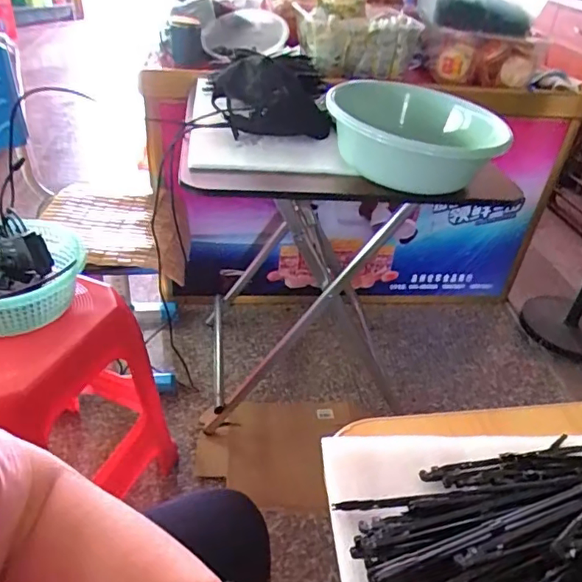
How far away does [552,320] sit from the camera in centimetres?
169.6

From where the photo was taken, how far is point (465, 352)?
5.217 ft

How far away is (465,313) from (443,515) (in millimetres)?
1511

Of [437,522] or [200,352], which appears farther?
[200,352]

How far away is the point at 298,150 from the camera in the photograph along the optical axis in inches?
37.21

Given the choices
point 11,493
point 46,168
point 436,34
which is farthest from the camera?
point 46,168

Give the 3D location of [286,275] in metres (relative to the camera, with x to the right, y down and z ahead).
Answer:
(-0.012, -0.049, 1.619)

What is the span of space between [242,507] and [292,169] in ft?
1.808

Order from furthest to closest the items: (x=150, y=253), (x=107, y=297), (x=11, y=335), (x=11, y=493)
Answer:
(x=150, y=253)
(x=107, y=297)
(x=11, y=335)
(x=11, y=493)

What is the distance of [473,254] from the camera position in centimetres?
167.9

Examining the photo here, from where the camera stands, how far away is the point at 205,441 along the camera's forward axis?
1.265 meters

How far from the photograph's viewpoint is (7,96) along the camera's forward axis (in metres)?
1.236

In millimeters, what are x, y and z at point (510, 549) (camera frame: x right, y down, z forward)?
(131, 154, 314)

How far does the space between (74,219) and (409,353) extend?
38.66 inches

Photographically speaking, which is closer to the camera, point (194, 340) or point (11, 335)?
point (11, 335)

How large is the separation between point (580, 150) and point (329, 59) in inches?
62.32

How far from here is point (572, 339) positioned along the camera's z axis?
5.449 ft

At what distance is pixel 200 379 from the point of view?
57.37 inches

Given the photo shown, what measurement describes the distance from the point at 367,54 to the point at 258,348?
0.850 m

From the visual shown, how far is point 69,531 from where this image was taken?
0.968ft

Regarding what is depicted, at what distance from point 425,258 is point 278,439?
0.759 m

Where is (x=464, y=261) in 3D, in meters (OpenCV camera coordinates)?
(0.556, -0.096, 1.687)

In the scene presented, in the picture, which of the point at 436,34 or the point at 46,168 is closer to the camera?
the point at 436,34
